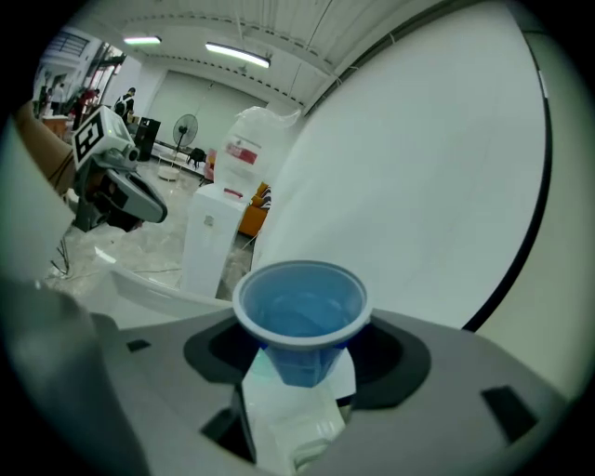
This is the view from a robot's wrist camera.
Tell me how far into the scene point (218, 280) sits, measured from the camera.
(1) 34.8 inches
(2) 21.8 inches
=> (1)
Along the camera's depth axis, how much farther is point (423, 294) than point (368, 296)?
(1) 5.9 inches
(2) 2.7 inches
=> (2)
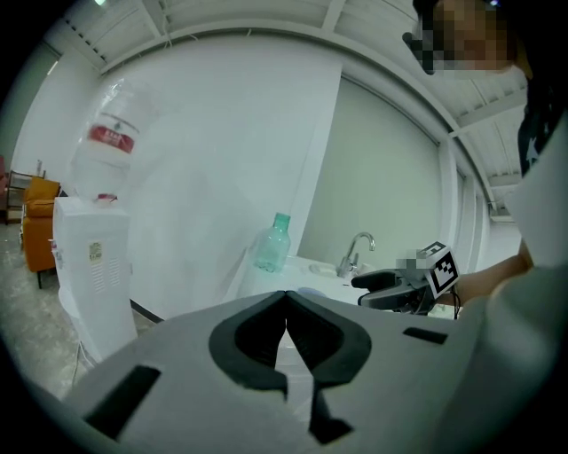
Tell me how far into the scene point (256, 281) sits, measured from the camera.
(1) 29.1 inches
(2) 8.8 inches
(3) 16.0 inches
=> (3)
Along the camera's depth axis, how much farther is point (321, 189) than point (245, 225)?
(1) 6.9 inches
(2) 3.5 inches
(3) 1.8 inches
(4) 0.9 inches
=> (1)
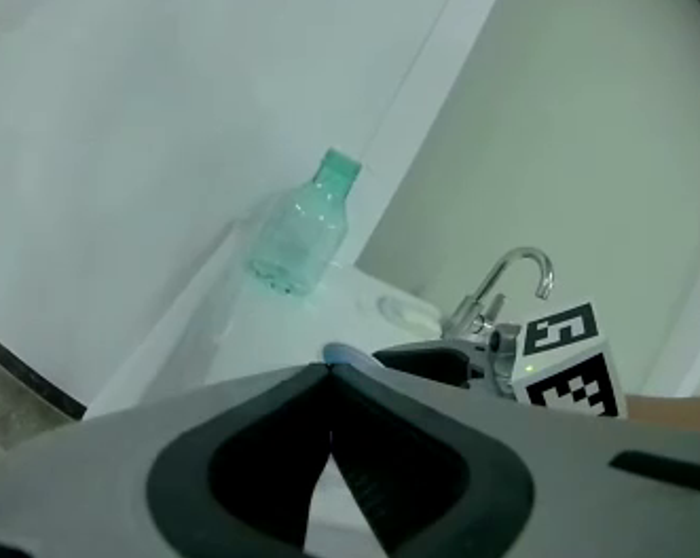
Tell me how far into the scene point (413, 354) sits, measured from the camera.
(1) 20.6 inches
(2) 12.0 inches
=> (2)
Along the camera's depth axis, how much farther is point (548, 161) than point (85, 242)?
(1) 8.2 inches
(2) 4.2 inches
(3) 2.1 inches
=> (1)
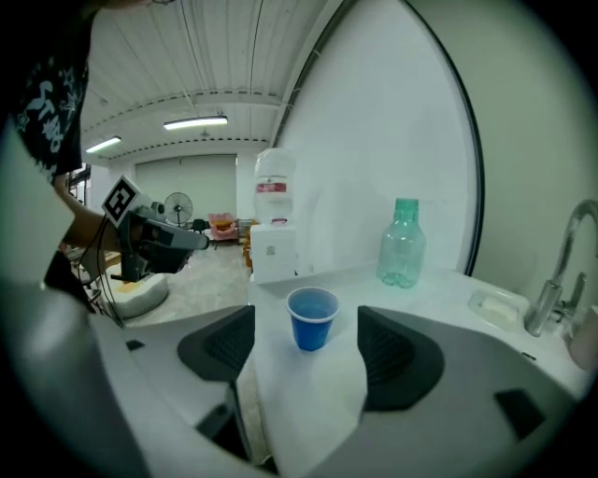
Tell me how far into the scene point (295, 196) sits, measured from the camera.
(1) 21.7 inches
(2) 38.8 inches
(3) 69.6 inches
(4) 12.1 inches
=> (3)
